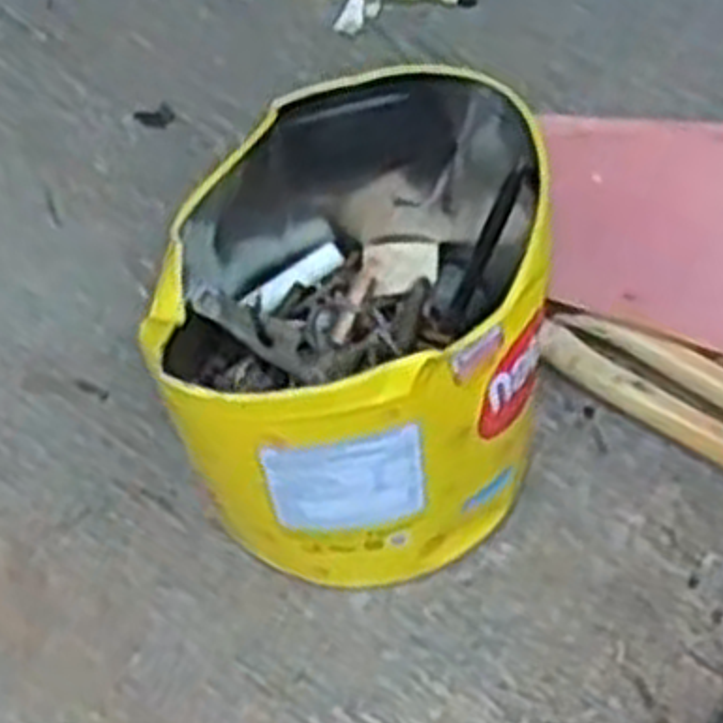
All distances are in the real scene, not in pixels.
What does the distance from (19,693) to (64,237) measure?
223 millimetres

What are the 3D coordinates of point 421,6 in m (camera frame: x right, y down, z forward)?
(0.032, -0.189, 0.757)

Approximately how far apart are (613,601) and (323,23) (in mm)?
344

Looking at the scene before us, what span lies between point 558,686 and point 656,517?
8.7 centimetres

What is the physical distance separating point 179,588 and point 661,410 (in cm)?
22.2

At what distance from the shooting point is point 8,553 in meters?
0.607

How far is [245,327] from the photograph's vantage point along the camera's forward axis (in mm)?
592

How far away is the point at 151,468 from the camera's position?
630 mm

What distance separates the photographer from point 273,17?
2.472 ft

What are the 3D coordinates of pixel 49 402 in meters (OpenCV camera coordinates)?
(-0.142, 0.019, 0.643)

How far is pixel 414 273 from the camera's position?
0.628 metres

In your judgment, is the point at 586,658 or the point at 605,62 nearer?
the point at 586,658

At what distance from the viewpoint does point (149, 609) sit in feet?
1.958

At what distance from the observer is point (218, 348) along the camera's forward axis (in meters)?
0.616

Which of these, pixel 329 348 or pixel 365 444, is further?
pixel 329 348

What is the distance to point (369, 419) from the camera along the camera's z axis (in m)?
0.490

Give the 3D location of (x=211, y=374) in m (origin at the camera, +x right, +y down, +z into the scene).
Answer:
(-0.066, 0.006, 0.619)

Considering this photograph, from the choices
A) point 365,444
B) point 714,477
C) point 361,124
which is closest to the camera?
point 365,444

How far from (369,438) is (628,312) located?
186mm

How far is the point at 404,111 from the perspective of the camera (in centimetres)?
56.1

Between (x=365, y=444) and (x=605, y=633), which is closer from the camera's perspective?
(x=365, y=444)

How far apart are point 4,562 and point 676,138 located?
1.247 ft

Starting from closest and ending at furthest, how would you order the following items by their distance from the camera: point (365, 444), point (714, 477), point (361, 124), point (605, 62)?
1. point (365, 444)
2. point (361, 124)
3. point (714, 477)
4. point (605, 62)
